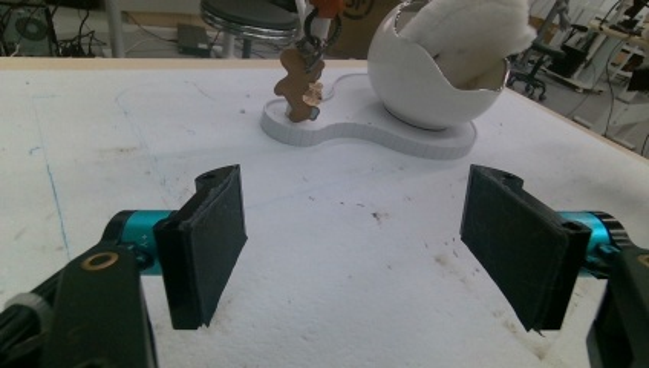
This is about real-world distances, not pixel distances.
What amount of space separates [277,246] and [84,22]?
8.086ft

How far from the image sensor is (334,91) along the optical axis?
0.364m

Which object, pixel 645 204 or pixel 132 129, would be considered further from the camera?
pixel 645 204

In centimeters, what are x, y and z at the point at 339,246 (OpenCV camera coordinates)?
(0.9, 3.8, 20.5)

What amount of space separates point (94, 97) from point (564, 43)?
4741mm

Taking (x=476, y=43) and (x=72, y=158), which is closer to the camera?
(x=72, y=158)

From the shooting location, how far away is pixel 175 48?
2153mm

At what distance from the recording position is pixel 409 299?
0.186 meters

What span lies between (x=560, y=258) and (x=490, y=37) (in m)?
0.281

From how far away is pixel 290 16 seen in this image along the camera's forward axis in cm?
115.8

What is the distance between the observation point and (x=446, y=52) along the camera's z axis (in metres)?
0.308

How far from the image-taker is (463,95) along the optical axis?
287 mm

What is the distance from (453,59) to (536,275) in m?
0.292

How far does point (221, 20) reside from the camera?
0.994m

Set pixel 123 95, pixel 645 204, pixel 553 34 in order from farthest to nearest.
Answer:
1. pixel 553 34
2. pixel 645 204
3. pixel 123 95

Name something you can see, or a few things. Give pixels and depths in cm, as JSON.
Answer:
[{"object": "egg bowl", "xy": [437, 75], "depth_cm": 28.0}]

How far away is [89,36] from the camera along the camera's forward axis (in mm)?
1801

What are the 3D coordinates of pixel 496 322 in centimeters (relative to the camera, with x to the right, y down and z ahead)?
(9.8, 7.9, 18.9)
